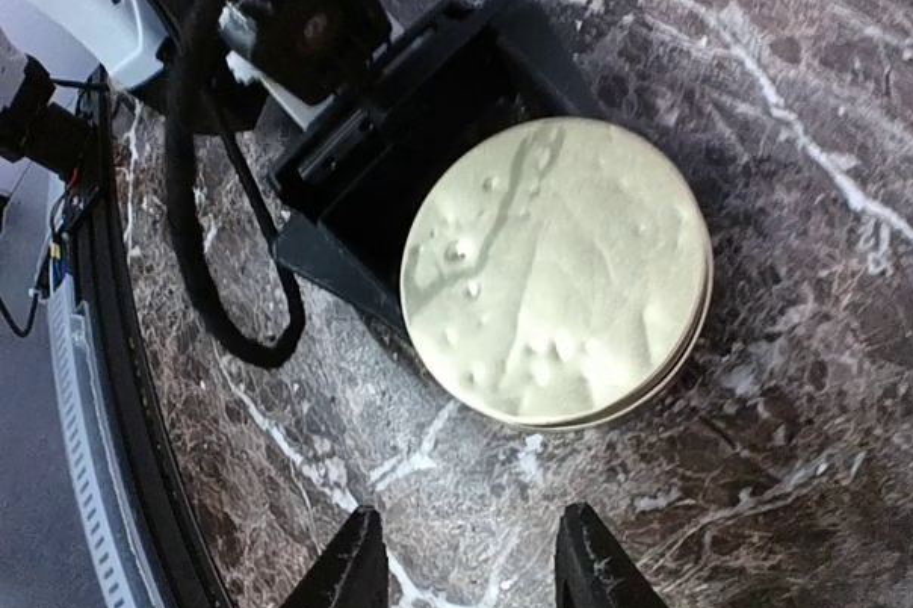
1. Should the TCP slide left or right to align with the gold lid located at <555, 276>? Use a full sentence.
The side of the gripper that the gold lid located at <555, 276> is on is the right.
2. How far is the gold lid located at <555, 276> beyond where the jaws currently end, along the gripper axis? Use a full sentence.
The axial distance from the jaws to the gold lid located at <555, 276> is 0.049 m.
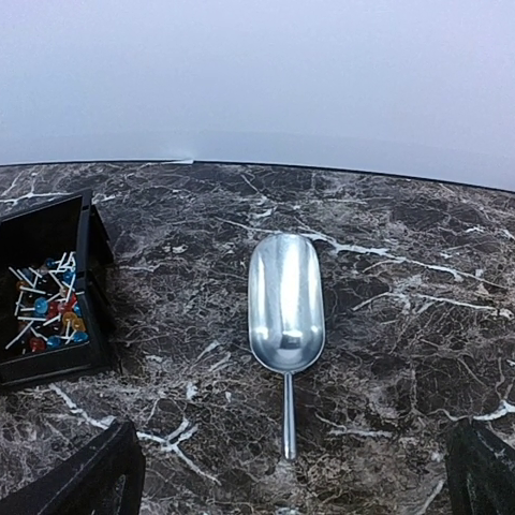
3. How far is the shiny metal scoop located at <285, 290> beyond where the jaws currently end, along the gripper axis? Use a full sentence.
The axial distance from the jaws to the shiny metal scoop located at <285, 290> is 0.179 m.
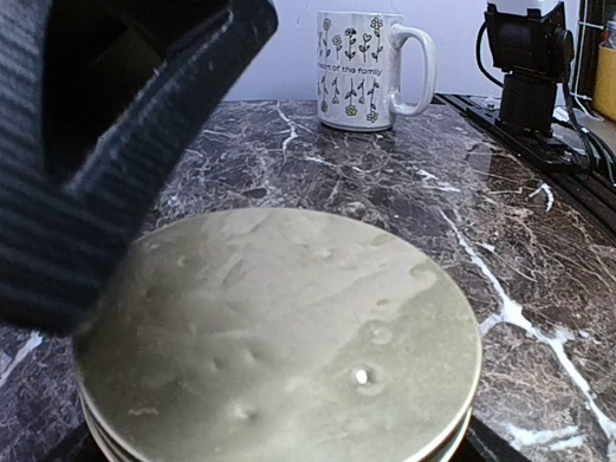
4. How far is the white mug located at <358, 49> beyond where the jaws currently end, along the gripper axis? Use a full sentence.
The axial distance from the jaws to the white mug located at <358, 49> is 0.319 m.
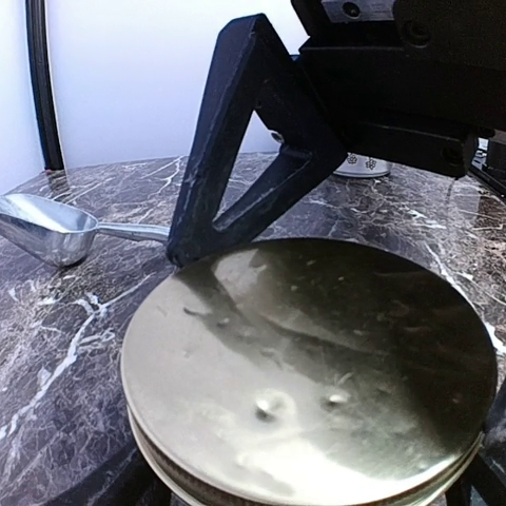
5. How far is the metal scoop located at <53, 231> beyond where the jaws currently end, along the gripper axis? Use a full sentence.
The axial distance from the jaws to the metal scoop located at <53, 231> is 0.131 m.
